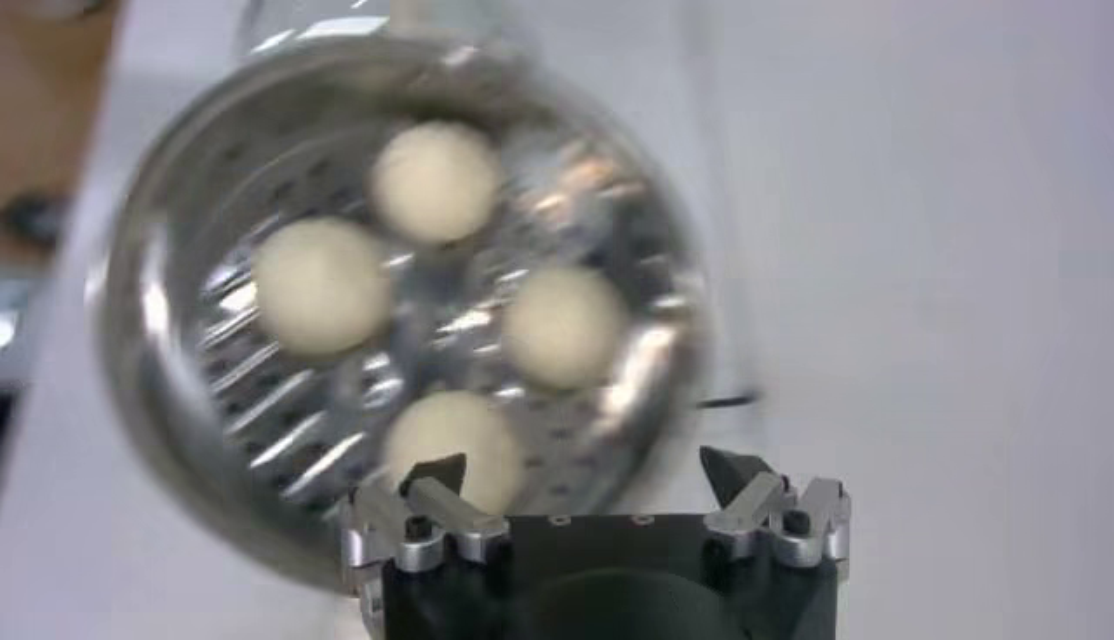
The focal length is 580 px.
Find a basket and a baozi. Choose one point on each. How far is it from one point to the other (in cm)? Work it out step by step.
Basket: pixel (154, 359), depth ~ 27.4 cm
Baozi: pixel (322, 284), depth ~ 29.4 cm
Gap across the image ~ 8.3 cm
Depth gap = 29.4 - 27.4 = 2.0 cm
Distance = sqrt(gap across the image**2 + depth gap**2) = sqrt(8.3**2 + 2.0**2) = 8.5 cm
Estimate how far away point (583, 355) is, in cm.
33.3
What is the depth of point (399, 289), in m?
0.349
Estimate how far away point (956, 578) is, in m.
0.546
